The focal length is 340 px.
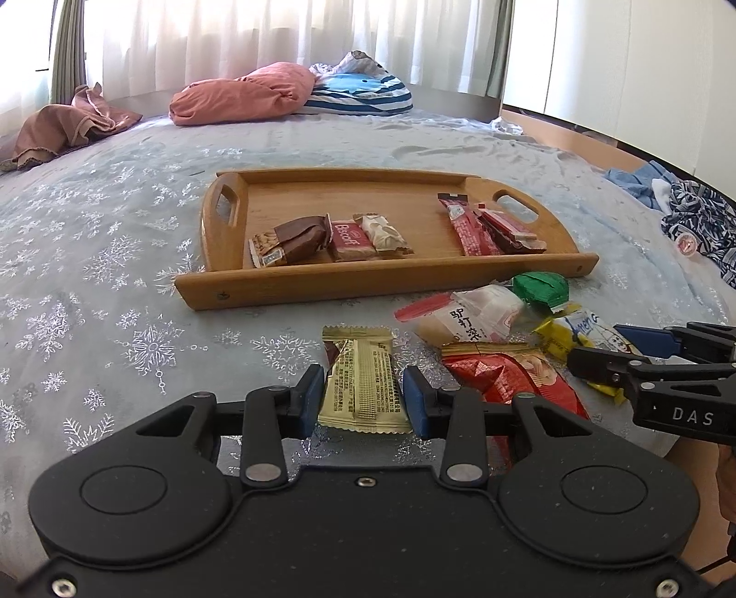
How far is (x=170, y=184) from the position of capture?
1.295 feet

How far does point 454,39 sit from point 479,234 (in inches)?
70.37

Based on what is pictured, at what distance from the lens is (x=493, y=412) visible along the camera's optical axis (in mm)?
92

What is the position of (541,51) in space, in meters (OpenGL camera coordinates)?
(0.805, 1.100, -1.142)

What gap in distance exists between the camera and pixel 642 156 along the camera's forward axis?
860 millimetres

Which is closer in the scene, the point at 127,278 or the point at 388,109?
the point at 127,278

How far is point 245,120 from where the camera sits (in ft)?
3.177

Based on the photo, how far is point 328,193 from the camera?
397mm

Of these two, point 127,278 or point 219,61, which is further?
point 219,61

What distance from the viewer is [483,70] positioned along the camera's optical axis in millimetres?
1584

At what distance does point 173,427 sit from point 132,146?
86.3 cm

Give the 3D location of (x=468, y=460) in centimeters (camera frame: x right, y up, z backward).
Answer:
(2.2, -3.6, -6.4)

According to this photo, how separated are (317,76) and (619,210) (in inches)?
51.07

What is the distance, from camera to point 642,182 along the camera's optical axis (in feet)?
2.413

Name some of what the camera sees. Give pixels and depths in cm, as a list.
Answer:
- gold snack packet [361, 379]: 15.1 cm
- grey snowflake cover [115, 285]: 21.5 cm
- striped pillow [363, 94]: 123.4 cm
- pink pillow [244, 94]: 94.8 cm
- wooden tray [368, 280]: 23.6 cm

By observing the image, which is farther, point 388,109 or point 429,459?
point 388,109

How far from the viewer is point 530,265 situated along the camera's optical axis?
10.80 inches

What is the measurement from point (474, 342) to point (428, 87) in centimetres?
183.7
